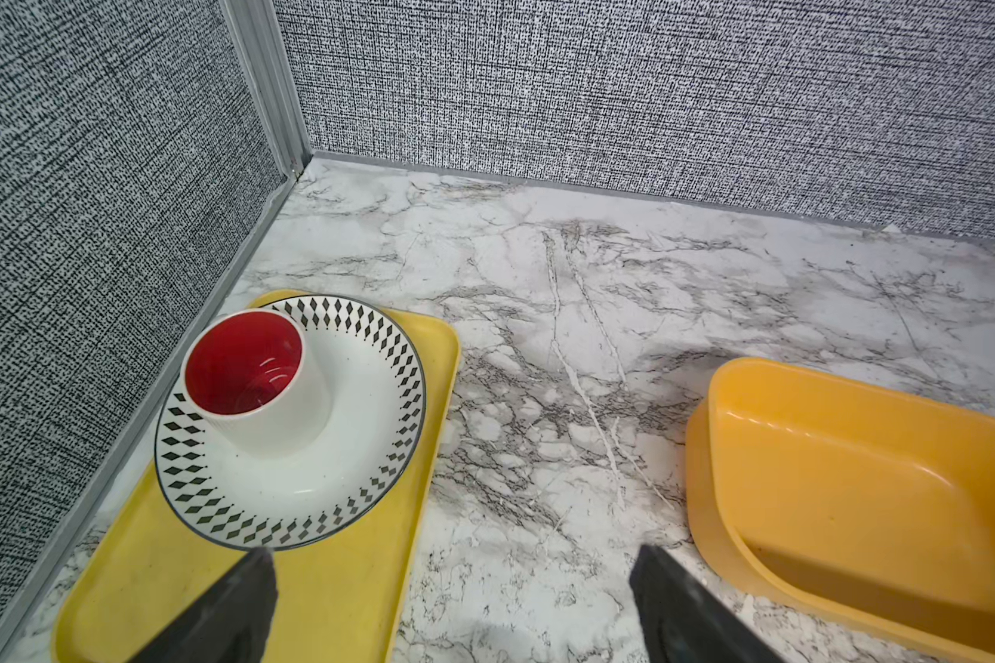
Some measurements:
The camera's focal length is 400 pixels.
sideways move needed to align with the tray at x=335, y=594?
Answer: left 3.1 inches
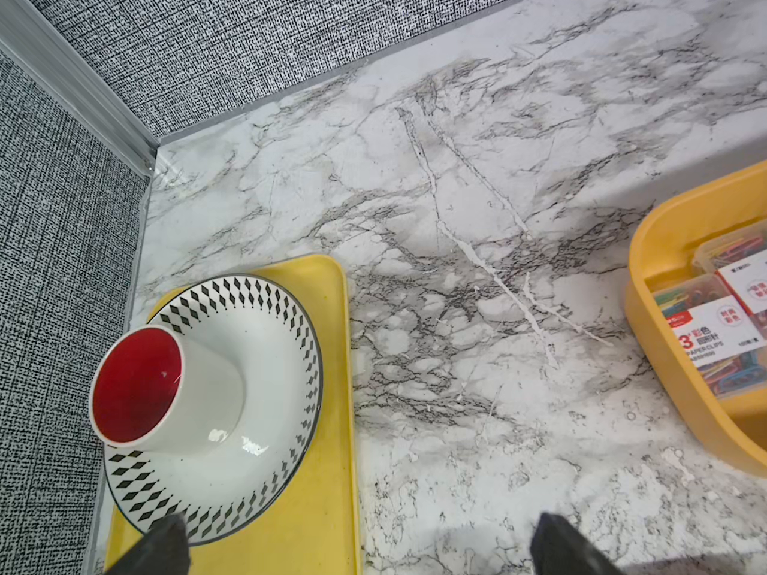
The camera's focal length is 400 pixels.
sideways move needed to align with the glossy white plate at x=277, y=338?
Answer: left 2.6 inches
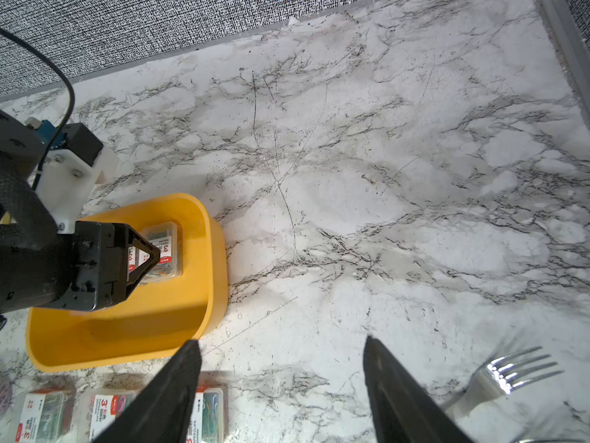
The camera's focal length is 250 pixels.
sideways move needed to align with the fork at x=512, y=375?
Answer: right 8.4 inches
